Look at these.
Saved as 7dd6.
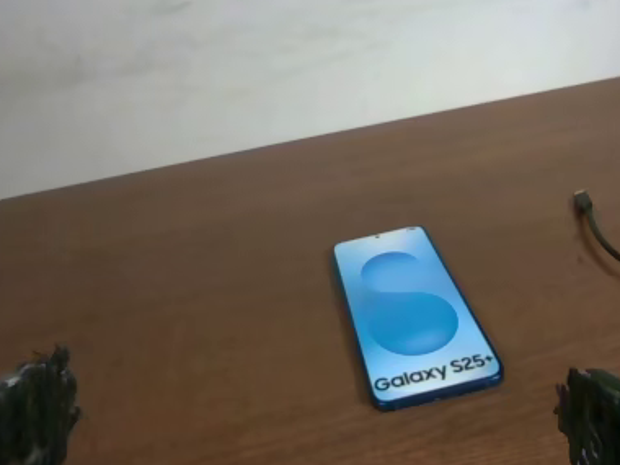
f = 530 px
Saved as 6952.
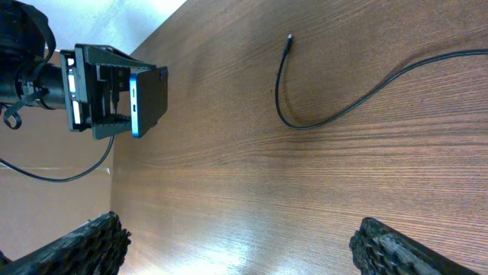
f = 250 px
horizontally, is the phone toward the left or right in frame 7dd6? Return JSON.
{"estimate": "right"}
